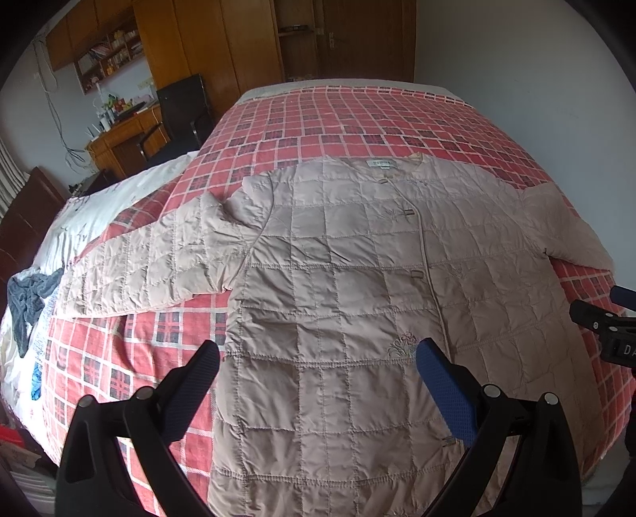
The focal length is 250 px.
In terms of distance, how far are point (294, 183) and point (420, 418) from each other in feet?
1.164

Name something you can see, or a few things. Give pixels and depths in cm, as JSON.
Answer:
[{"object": "bed", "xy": [357, 119], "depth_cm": 54.2}, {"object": "jacket", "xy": [338, 286], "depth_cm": 25.9}]

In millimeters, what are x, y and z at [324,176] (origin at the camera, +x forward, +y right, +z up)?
(370, 11, 149)

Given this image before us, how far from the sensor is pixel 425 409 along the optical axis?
0.181 meters

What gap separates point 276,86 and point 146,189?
0.856 meters

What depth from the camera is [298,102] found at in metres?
0.654

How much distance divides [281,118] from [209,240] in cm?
46.4

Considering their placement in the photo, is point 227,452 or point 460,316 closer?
point 227,452

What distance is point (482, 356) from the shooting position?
20.0 cm

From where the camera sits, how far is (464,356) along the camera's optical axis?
7.98 inches

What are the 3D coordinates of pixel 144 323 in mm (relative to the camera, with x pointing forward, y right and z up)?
(270, -241, -75)

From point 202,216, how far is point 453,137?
60.7cm

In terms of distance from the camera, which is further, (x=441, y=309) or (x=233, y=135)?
(x=233, y=135)

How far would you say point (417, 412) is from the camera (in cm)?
18.0

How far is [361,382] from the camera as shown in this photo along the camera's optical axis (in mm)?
200

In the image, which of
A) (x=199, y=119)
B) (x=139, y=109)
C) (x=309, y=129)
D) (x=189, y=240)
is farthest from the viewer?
(x=139, y=109)

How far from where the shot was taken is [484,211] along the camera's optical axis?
29.8 cm

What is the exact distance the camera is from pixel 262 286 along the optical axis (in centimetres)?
26.0
